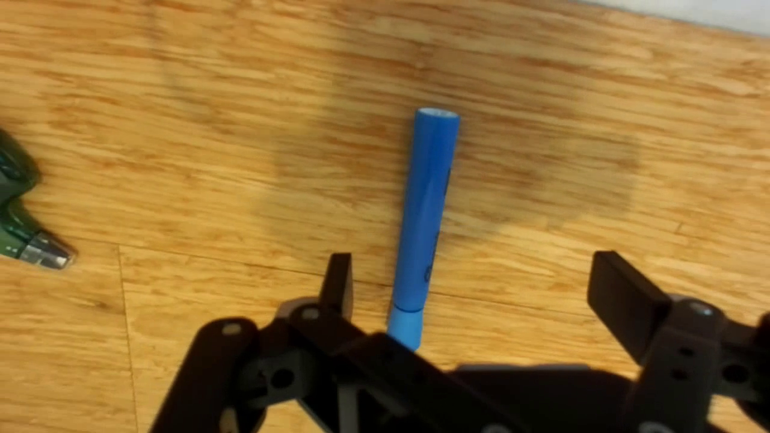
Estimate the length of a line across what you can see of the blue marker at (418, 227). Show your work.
Real span ≈ 1.6 cm
Edges: (402, 225), (439, 231)
Span in pixels = √((439 - 402)² + (231 - 225)²) = 37 px
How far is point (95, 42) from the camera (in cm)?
17.3
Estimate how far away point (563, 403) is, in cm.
8.6
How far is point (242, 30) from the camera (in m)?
0.170
